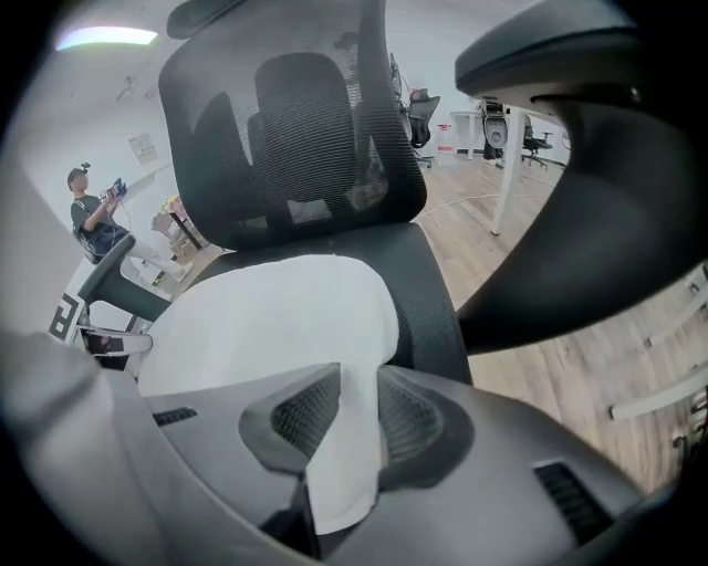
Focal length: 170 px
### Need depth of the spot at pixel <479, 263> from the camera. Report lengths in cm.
72.5 centimetres.

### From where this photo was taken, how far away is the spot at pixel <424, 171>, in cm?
173.9 centimetres.

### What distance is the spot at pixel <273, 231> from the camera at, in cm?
29.8 centimetres.

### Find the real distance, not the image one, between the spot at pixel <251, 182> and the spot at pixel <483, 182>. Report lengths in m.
2.022 metres.

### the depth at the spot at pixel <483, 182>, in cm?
131.4 centimetres.

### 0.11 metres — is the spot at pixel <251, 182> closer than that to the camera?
Nope.

